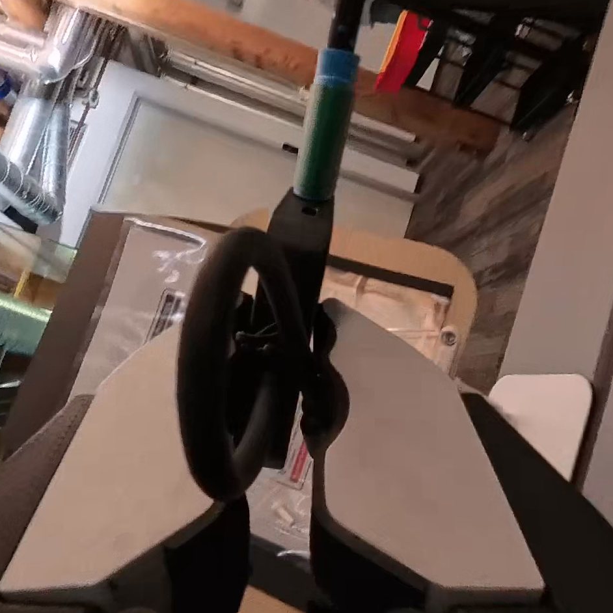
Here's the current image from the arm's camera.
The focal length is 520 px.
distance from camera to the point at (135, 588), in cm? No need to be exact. 6 cm from the camera.
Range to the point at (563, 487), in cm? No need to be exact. I'd estimate 8 cm.
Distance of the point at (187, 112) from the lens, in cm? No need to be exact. 420 cm, roughly.
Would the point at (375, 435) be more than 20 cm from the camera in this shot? No
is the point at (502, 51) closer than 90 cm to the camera No
